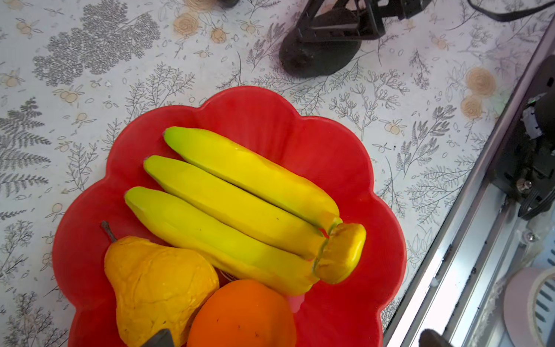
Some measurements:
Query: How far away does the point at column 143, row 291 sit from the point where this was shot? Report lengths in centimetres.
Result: 16.5
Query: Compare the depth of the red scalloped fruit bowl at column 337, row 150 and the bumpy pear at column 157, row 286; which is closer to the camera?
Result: bumpy pear
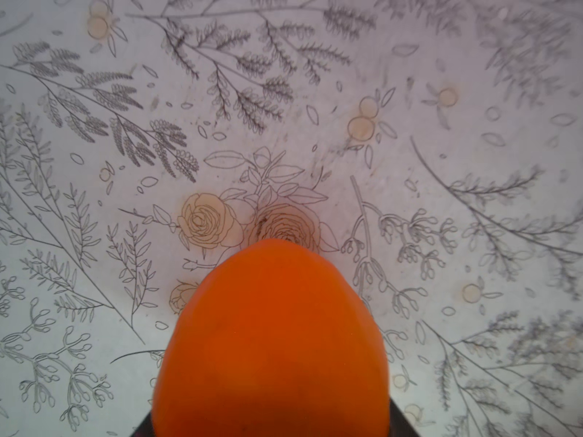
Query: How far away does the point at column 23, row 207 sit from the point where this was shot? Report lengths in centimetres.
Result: 11.8
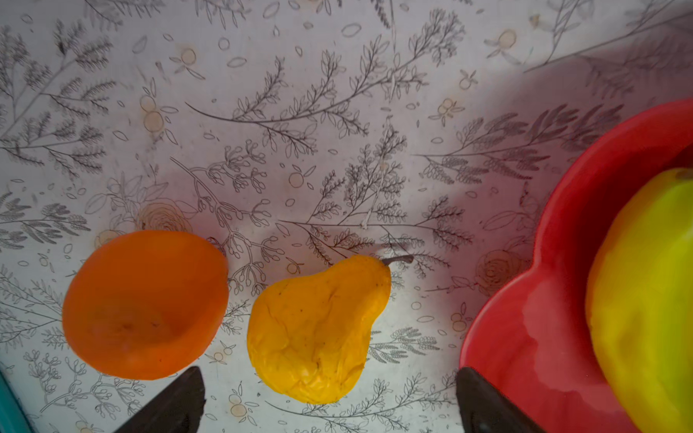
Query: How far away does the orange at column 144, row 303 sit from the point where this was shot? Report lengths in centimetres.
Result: 11.5
